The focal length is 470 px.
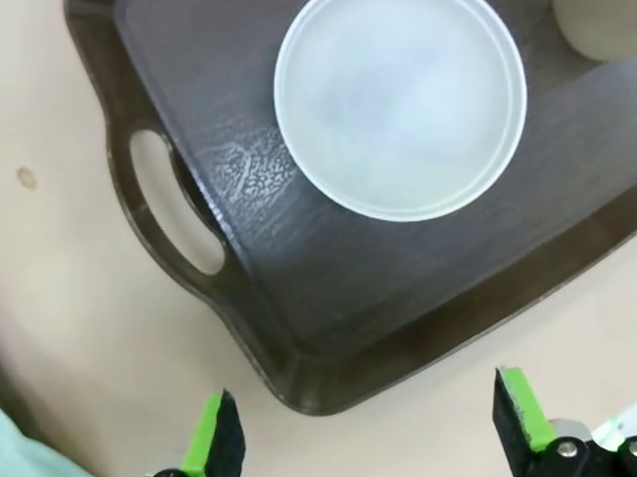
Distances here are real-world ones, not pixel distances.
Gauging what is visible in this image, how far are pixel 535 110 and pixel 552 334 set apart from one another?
0.15 metres

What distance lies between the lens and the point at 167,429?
0.892ft

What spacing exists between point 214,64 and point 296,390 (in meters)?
0.19

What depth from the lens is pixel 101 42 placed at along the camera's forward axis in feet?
0.71

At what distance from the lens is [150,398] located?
26.5cm

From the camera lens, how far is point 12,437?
246 millimetres

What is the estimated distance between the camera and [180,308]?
25.7 cm

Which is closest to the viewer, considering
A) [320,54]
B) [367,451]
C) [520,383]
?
[520,383]

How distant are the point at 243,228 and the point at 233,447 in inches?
6.02

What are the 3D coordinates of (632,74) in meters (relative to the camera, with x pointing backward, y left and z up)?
(-0.265, -0.218, 0.112)

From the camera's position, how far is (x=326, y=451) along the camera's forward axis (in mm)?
301

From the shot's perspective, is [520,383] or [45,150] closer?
[520,383]

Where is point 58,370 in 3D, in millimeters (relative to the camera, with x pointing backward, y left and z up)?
(-249, 157, -81)

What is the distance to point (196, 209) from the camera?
247 millimetres

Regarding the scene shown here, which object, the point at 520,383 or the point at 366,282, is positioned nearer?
the point at 520,383

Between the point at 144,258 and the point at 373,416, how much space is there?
180 mm

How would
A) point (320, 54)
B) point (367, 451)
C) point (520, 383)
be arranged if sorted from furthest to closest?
point (367, 451)
point (320, 54)
point (520, 383)

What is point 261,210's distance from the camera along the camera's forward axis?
253 mm

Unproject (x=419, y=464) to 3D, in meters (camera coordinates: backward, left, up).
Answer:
(-0.322, -0.075, -0.170)

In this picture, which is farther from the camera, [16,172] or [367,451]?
[367,451]

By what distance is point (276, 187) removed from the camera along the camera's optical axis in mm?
251

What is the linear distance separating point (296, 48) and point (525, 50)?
14.3 centimetres

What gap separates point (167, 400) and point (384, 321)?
0.461 ft
